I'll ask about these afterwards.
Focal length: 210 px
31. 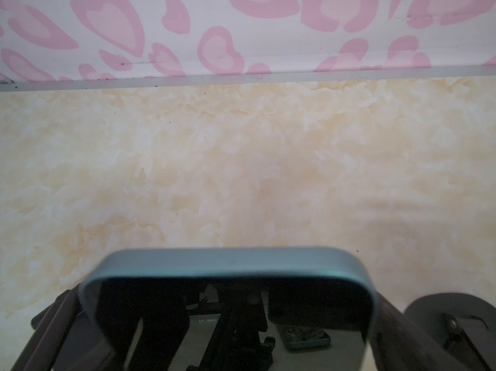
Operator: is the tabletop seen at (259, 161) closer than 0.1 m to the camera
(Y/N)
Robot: N
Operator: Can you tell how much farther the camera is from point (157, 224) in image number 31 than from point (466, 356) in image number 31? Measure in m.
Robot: 0.088 m
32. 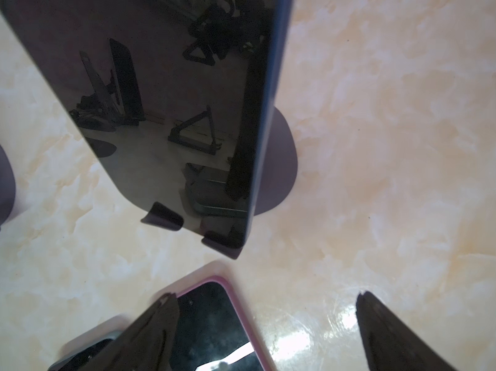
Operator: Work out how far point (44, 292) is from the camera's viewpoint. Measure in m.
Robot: 0.184 m
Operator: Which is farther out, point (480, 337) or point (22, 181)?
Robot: point (22, 181)
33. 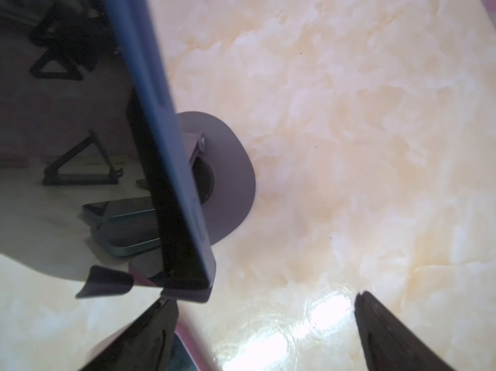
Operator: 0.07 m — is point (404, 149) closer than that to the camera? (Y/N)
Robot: N
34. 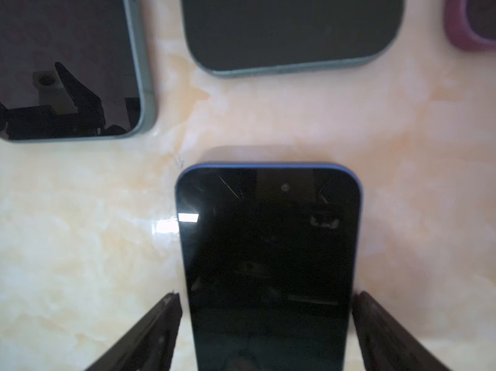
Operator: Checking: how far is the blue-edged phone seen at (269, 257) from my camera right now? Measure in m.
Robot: 0.086 m
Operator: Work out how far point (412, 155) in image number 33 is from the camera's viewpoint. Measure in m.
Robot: 0.135 m
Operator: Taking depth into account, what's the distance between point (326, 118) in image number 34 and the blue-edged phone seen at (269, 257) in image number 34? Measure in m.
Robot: 0.057 m
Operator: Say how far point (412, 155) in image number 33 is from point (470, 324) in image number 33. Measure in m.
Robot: 0.116 m
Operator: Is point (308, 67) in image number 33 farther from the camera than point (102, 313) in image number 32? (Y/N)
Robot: N
